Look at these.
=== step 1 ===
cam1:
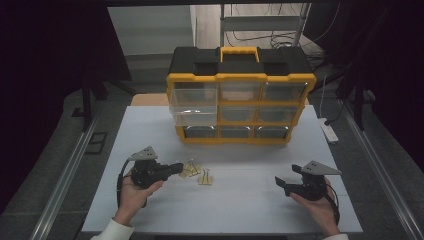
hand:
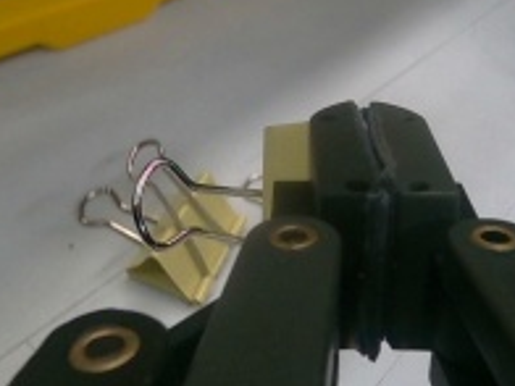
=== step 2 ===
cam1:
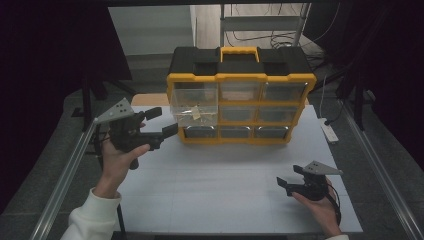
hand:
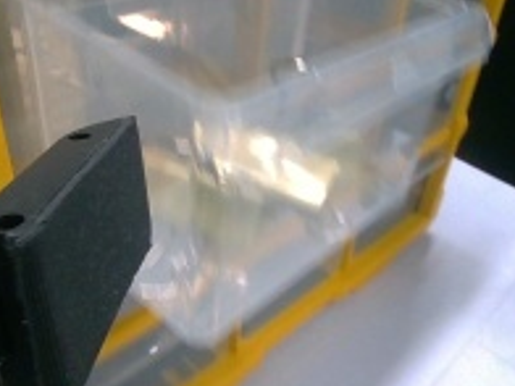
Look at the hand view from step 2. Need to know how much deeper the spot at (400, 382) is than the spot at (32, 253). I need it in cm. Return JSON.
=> {"estimate_cm": 33.5}
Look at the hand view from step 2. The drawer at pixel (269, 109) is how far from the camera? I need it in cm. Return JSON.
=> {"estimate_cm": 11.8}
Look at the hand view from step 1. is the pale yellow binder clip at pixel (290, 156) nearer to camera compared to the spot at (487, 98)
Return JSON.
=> {"estimate": true}
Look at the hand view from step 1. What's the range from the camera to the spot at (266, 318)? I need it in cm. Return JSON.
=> {"estimate_cm": 6.5}
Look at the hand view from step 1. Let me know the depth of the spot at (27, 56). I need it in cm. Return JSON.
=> {"estimate_cm": 25.1}
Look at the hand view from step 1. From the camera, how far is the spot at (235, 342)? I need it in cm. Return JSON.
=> {"estimate_cm": 6.1}
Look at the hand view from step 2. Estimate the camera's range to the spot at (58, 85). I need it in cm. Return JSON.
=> {"estimate_cm": 15.5}
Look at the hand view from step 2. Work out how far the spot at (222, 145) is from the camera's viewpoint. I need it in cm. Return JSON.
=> {"estimate_cm": 11.5}
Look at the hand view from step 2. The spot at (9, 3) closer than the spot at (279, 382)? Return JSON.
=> {"estimate": true}
